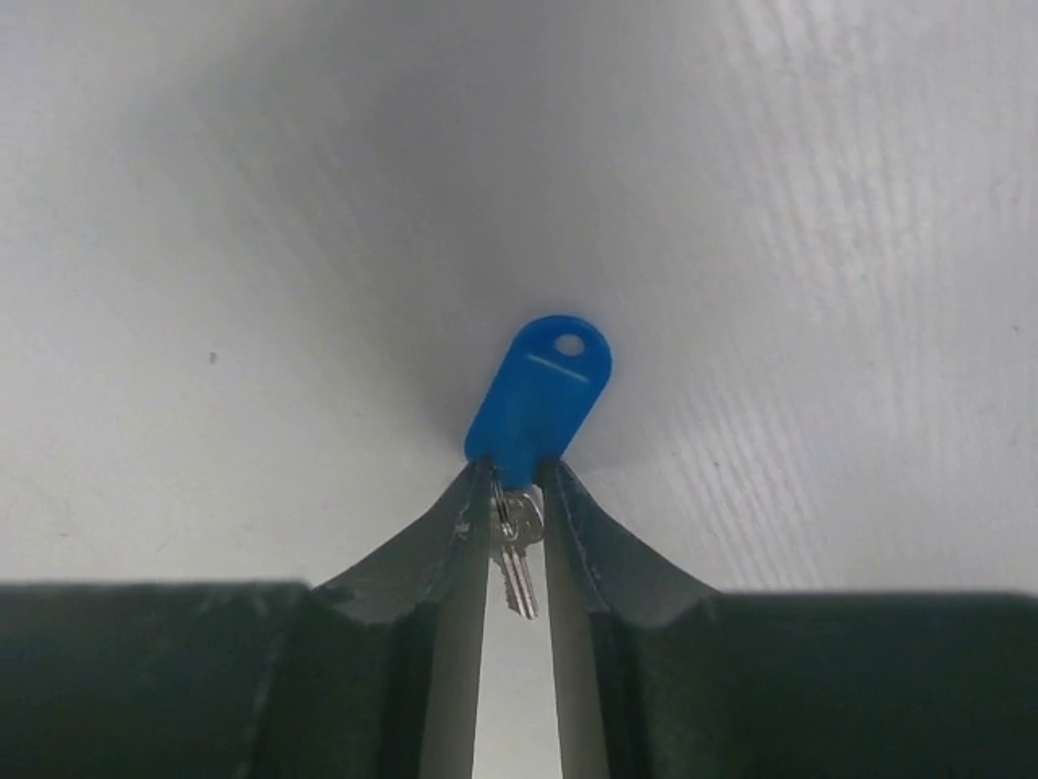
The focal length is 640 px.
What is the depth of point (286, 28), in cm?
10.5
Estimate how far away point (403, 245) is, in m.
0.125
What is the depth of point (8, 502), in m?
0.189
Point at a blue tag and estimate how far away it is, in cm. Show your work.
Location: (553, 374)
Edges: (496, 375), (579, 425)
Size in pixels = √((579 - 496)² + (425 - 375)²) = 97 px
Physical size ≈ 2.2 cm
Distance from the camera = focal length · physical size / size in pixels = 640 · 2.2 / 97 = 14.5 cm
